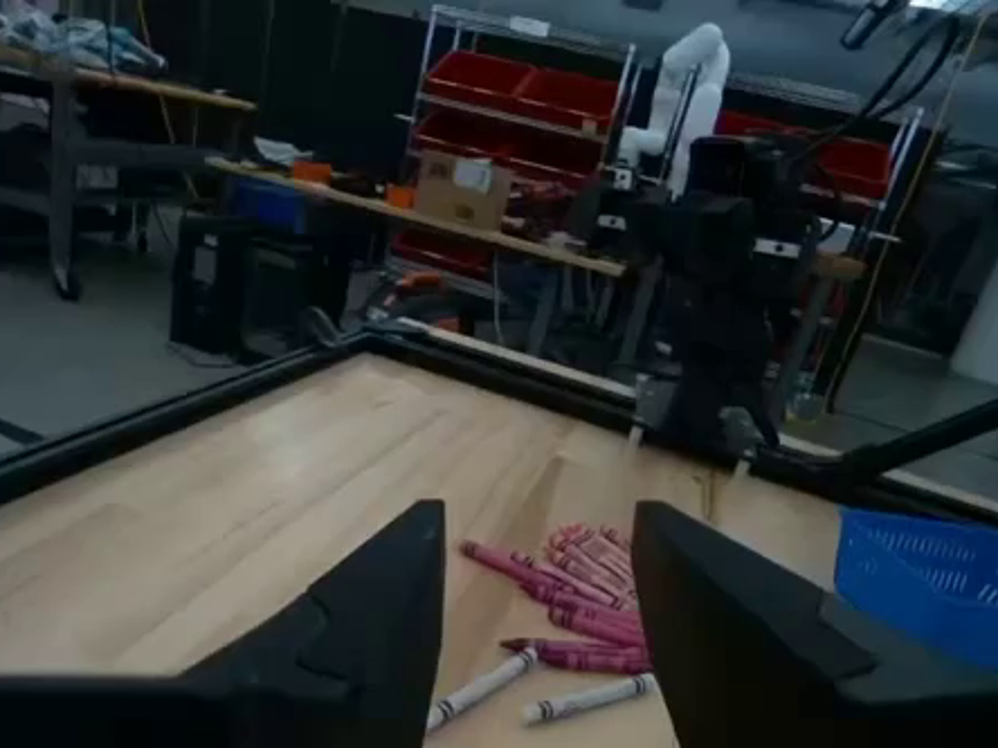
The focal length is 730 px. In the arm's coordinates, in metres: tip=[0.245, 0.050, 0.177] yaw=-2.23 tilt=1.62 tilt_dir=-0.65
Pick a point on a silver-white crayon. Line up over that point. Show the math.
Silver-white crayon: at (466, 697)
Spot straight below the gripper: below the picture
Offset right in the picture ≈ 0.026 m
Offset up in the picture ≈ 0.184 m
Picture right, in the arm's axes = (cos(yaw), sin(yaw)) = (cos(-2.23), sin(-2.23)) = (-0.612, -0.790)
Picture up, in the arm's axes = (-sin(yaw), cos(yaw)) = (0.790, -0.612)
Move = offset right × picture right + offset up × picture up = 0.026 × (-0.612, -0.790) + 0.184 × (0.790, -0.612) = (0.129, -0.133) m
Goal = tip + move = (0.245, 0.050) + (0.129, -0.133) = (0.374, -0.083) m
Distance to move = √(0.129² + (-0.133)²) = 0.185 m
Lined up to begin with (within 0.02 m)? 0.185 ≥ 0.02, so no
